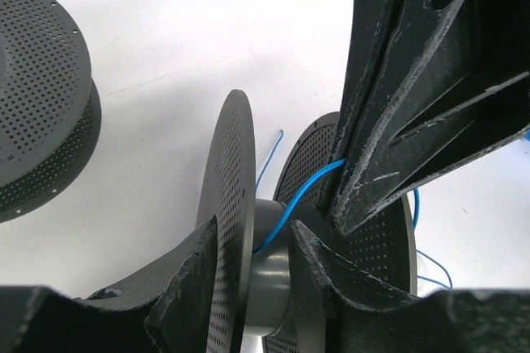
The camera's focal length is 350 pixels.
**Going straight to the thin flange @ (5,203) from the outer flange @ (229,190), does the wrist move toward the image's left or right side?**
left

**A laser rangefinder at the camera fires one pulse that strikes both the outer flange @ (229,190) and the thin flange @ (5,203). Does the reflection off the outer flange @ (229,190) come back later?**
no

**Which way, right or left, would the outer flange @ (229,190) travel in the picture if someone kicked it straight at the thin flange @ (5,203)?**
left

